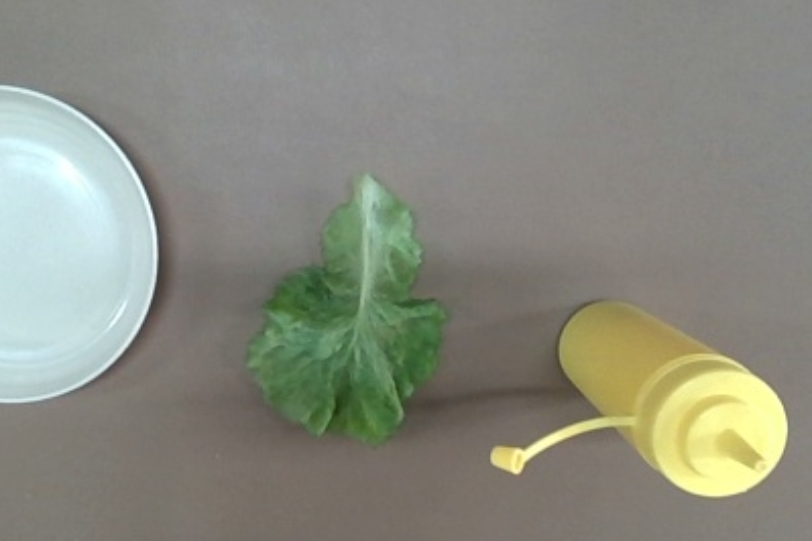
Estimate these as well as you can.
Question: Which direction, right or left as seen by the camera, moves the green lettuce leaf horizontally farther from the yellow squeeze bottle near 697,413?
Answer: left

Question: To carry something from the green lettuce leaf over to the yellow squeeze bottle near 697,413, which direction in the camera image does the arm travel, left or right?
Answer: right

